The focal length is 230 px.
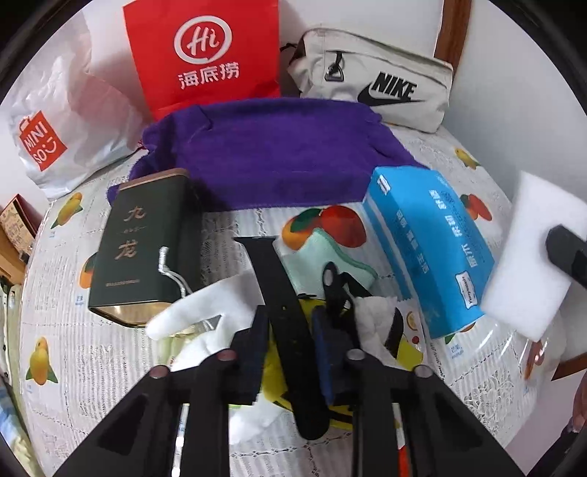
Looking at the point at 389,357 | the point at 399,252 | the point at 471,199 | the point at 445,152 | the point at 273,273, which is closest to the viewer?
the point at 389,357

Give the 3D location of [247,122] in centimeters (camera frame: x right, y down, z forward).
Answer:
(-6.7, -21.3, 31.1)

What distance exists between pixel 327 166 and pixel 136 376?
0.992ft

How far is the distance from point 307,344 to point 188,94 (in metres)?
0.385

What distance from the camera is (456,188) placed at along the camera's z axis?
0.266 meters

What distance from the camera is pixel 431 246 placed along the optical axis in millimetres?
145

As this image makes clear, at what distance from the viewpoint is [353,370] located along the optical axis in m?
0.071

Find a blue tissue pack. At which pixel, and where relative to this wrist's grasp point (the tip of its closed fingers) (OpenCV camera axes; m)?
[429,250], offset (0.104, -0.039, 0.014)

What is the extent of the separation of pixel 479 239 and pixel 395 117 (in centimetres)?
30.8

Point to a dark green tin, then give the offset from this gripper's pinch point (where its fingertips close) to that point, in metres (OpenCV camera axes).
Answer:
(143, 242), offset (-0.099, -0.043, 0.000)

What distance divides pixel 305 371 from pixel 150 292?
9.9 centimetres

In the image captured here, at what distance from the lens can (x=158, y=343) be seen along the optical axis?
155 millimetres

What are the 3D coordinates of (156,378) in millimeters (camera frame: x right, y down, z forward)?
(-47, 43, 61)

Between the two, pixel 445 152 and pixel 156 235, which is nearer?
pixel 156 235

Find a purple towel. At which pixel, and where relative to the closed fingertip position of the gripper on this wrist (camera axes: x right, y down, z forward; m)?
(272, 154), offset (-0.022, -0.163, 0.136)

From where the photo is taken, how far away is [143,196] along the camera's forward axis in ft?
0.499

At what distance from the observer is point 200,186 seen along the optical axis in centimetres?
19.2

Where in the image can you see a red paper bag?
[206,51]

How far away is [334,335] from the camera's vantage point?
94mm

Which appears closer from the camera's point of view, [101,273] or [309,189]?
[101,273]

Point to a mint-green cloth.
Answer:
[323,253]

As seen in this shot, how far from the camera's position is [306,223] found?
8.65 inches

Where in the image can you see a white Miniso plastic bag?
(62, 128)
